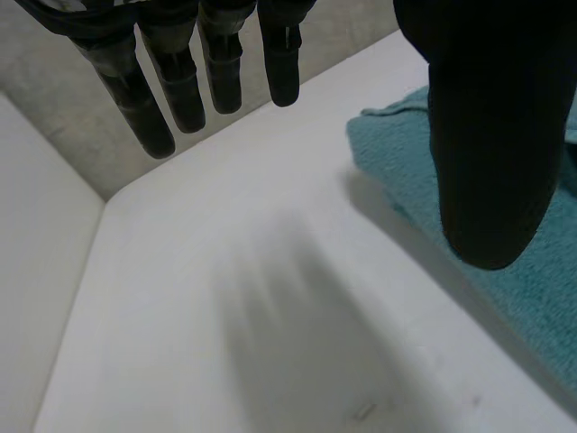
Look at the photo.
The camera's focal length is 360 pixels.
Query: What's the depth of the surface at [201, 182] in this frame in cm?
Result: About 52.0 cm.
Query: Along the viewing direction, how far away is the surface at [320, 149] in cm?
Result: About 44.1 cm.
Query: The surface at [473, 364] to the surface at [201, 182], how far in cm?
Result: About 42.4 cm.
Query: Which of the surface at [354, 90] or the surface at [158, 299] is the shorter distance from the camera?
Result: The surface at [158, 299].
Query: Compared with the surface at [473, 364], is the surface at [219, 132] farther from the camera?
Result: Yep.
